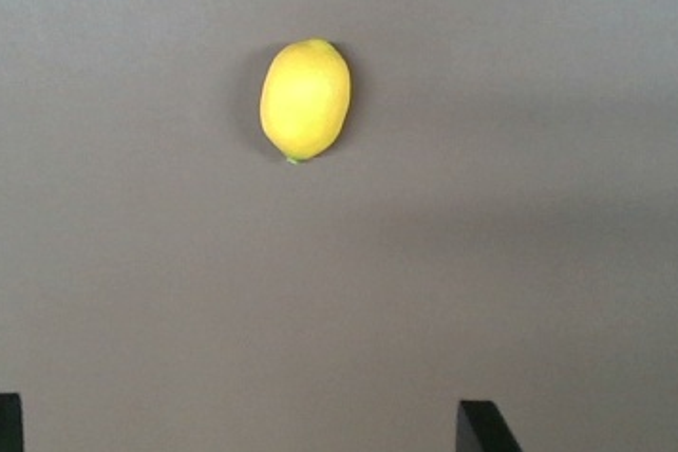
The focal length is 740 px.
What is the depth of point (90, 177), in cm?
57.9
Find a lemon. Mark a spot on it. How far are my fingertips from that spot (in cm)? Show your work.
Where the fingertips would meet: at (240, 436), depth ~ 16.4 cm
Lemon: at (304, 97), depth ~ 50.6 cm
Forward = object depth - fingertip depth = 50.6 - 16.4 = 34.2 cm
Right of the fingertips ~ 2.3 cm
Down from the fingertips ~ -10.4 cm
Straight-line distance = sqrt(forward**2 + right**2 + down**2) = sqrt(34.2**2 + 2.3**2 + (-10.4)**2) = 35.8 cm
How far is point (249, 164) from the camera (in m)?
0.575
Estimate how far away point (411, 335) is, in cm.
59.7
